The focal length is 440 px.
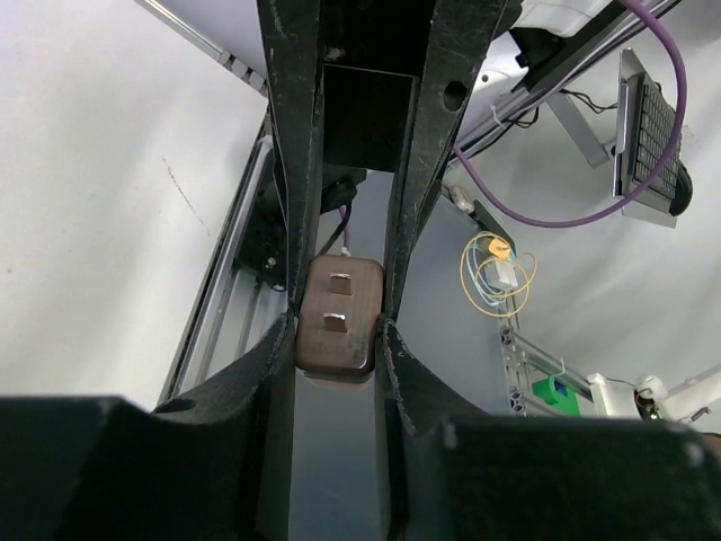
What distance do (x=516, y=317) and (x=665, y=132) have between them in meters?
0.395

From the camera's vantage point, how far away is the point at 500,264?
838 mm

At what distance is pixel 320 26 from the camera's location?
0.430 feet

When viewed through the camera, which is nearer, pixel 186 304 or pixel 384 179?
pixel 186 304

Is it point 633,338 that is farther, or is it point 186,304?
point 633,338

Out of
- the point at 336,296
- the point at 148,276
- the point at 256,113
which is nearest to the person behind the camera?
the point at 336,296

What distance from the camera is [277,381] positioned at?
0.093m

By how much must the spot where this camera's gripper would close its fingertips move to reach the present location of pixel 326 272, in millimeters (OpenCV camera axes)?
(-5, -18, 3)

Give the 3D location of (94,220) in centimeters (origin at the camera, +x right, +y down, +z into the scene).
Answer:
(-23.6, -4.7, 38.9)

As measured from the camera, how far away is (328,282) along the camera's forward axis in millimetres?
151

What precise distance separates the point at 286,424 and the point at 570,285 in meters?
1.304

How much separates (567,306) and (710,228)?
41.1cm

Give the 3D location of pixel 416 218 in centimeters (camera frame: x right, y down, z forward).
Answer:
(1.9, -1.8, 14.6)

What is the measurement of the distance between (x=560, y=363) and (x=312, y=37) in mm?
853

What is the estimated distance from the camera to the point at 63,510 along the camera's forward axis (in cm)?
3.2

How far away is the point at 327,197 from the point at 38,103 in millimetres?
280

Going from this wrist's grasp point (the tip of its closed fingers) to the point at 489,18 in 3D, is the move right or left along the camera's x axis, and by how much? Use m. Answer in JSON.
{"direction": "right", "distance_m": 0.043}

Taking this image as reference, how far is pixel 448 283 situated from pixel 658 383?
18.26 inches

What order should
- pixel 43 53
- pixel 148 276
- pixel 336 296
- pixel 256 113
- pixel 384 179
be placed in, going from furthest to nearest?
pixel 384 179, pixel 256 113, pixel 43 53, pixel 148 276, pixel 336 296

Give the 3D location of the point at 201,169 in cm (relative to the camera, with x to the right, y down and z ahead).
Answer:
(-17.9, -11.8, 49.8)

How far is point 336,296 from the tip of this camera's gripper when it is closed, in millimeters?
10

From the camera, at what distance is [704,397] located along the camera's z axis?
0.796m

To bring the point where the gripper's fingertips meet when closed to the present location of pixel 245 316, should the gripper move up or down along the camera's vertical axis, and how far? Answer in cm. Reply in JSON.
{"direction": "down", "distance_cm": 2.6}

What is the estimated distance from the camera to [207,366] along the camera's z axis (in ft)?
1.311

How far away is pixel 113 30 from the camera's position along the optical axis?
503 millimetres

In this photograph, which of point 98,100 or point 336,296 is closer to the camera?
point 336,296

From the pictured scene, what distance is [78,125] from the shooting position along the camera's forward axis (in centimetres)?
42.0
